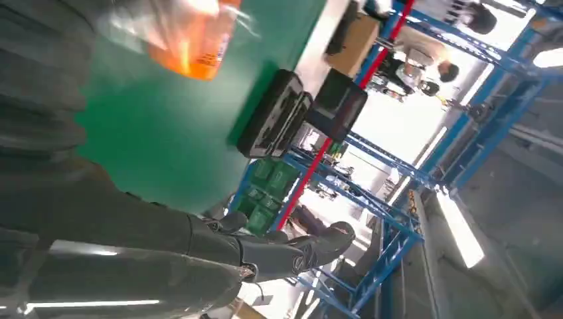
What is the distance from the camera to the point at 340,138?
5.935 feet

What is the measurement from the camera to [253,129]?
0.754m

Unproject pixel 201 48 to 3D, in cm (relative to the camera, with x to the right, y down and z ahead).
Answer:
(-9.1, -12.6, 32.2)

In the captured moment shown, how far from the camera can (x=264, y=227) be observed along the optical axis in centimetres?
274.7

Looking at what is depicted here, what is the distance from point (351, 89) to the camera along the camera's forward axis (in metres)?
1.787

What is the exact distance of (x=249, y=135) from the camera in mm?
759

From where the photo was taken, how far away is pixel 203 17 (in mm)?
298

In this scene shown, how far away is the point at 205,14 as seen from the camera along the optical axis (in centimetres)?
29.8

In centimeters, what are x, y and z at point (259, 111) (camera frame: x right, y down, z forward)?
(-5.8, -13.0, 75.0)

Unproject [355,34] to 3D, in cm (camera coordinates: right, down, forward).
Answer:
(26.7, -46.0, 104.0)

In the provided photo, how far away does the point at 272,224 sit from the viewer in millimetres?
2723

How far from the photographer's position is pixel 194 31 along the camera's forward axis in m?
0.301
